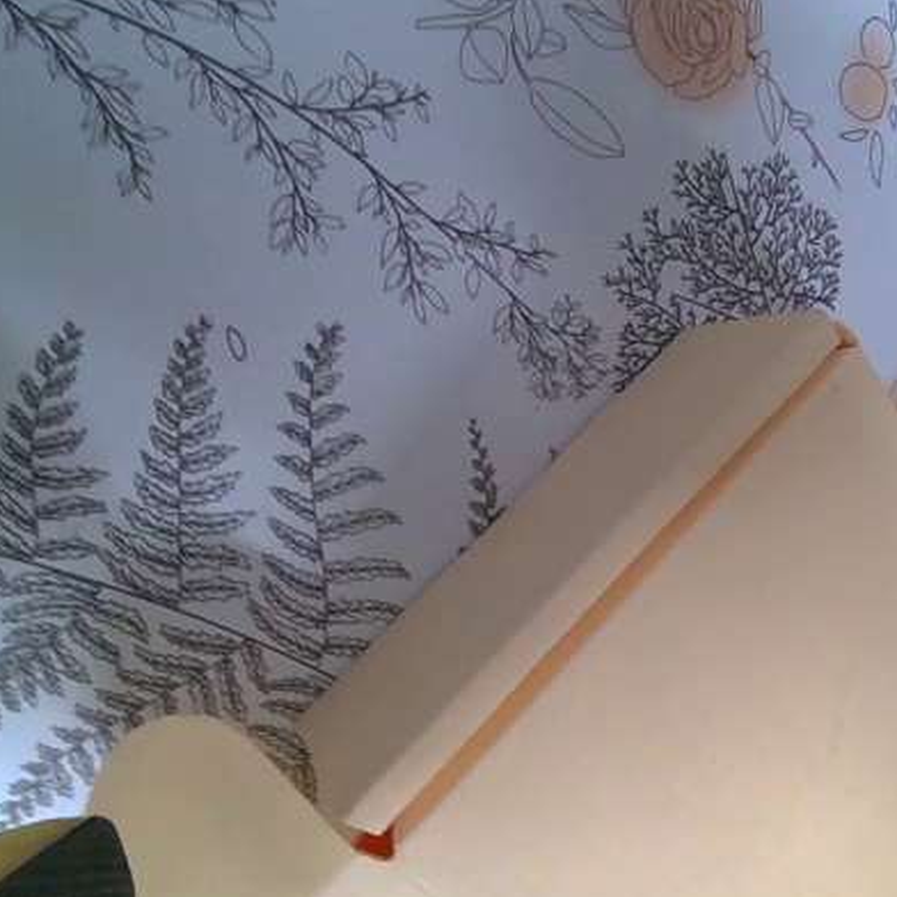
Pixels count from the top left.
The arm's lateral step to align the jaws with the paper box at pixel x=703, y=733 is 1 inch right.
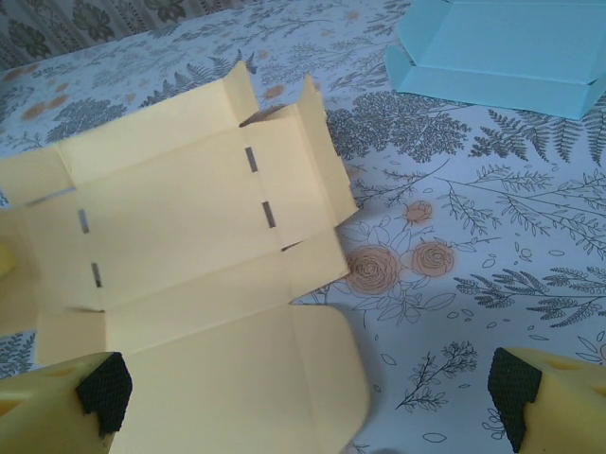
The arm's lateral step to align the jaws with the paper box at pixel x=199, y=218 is 3 inches left.
